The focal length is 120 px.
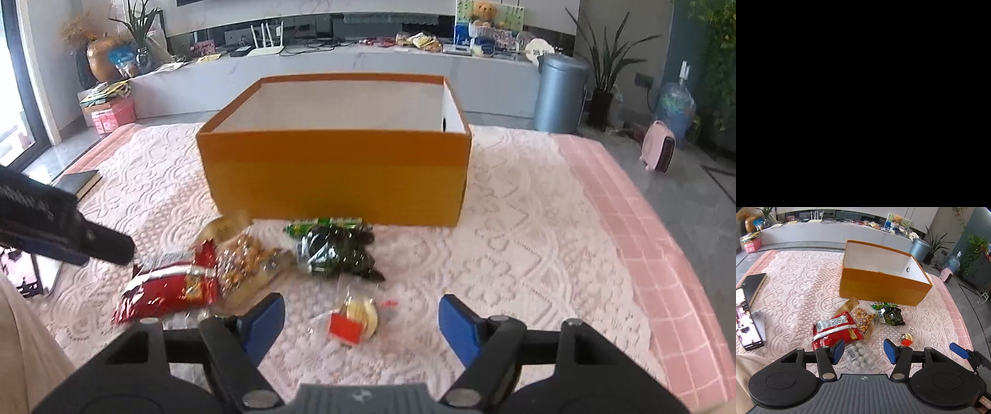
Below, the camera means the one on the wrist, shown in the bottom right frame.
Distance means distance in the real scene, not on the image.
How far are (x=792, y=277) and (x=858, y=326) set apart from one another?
310 mm

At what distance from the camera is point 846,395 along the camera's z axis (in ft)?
0.157

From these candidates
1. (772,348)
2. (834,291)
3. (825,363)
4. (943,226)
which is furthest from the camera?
(943,226)

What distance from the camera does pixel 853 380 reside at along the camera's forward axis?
5.9 centimetres

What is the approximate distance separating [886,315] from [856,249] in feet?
0.942

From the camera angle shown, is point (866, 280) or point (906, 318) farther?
point (906, 318)

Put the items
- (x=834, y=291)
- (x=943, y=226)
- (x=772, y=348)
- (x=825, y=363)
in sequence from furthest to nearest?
1. (x=943, y=226)
2. (x=834, y=291)
3. (x=772, y=348)
4. (x=825, y=363)

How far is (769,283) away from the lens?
0.331 m

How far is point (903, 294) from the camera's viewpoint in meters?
0.364

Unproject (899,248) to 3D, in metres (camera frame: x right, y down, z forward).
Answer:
(0.523, -0.973, 1.527)

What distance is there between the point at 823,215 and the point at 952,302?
1.869 metres

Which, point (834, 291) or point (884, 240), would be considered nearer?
point (834, 291)

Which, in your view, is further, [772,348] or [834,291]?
[834,291]

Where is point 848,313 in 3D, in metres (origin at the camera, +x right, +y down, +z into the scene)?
(-0.041, 0.001, 0.317)

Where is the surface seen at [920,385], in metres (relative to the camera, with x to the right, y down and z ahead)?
(0.030, 0.038, 0.049)

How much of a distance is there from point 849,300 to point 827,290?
3.73 inches

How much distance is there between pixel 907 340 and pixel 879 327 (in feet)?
0.288

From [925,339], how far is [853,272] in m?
0.299

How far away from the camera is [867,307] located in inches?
14.41

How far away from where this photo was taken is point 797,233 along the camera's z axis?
122.5 cm

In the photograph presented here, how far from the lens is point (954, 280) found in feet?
5.856

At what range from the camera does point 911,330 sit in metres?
0.355

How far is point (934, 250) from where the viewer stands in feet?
5.095
